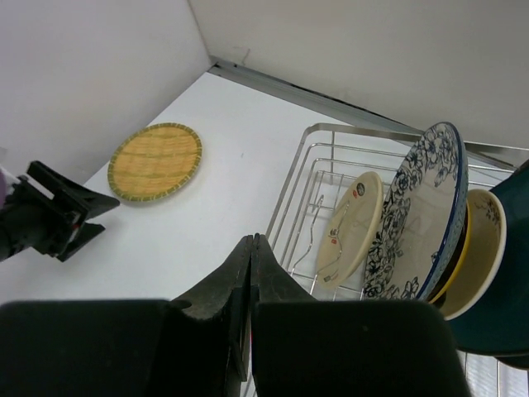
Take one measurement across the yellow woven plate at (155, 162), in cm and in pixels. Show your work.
Physical size ~ 17.8 cm
Opposite edges: (112, 191), (197, 134)
Apparent size = sqrt((197 - 112)**2 + (191 - 134)**2) = 102 px
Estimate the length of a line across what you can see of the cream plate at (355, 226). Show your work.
Physical size ~ 14.5 cm
Opposite edges: (327, 290), (373, 172)
Apparent size = sqrt((373 - 327)**2 + (290 - 172)**2) = 127 px
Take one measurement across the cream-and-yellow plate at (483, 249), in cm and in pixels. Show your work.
Physical size ~ 11.6 cm
Opposite edges: (464, 311), (493, 194)
Apparent size = sqrt((493 - 464)**2 + (311 - 194)**2) = 121 px
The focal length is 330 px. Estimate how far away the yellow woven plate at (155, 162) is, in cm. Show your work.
Depth = focal length * physical size / apparent size = 330 * 17.8 / 102 = 57.6 cm
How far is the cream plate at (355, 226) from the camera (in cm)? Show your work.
Depth = focal length * physical size / apparent size = 330 * 14.5 / 127 = 37.7 cm
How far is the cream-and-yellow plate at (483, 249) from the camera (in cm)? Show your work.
Depth = focal length * physical size / apparent size = 330 * 11.6 / 121 = 31.6 cm
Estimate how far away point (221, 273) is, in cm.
9.8
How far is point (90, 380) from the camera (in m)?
0.029
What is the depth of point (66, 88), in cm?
54.8
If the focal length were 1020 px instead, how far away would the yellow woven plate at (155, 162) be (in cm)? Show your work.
Depth = focal length * physical size / apparent size = 1020 * 17.8 / 102 = 178.0 cm
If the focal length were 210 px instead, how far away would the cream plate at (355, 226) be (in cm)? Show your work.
Depth = focal length * physical size / apparent size = 210 * 14.5 / 127 = 24.0 cm
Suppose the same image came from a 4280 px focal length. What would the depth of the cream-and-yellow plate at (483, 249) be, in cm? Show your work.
Depth = focal length * physical size / apparent size = 4280 * 11.6 / 121 = 410.3 cm
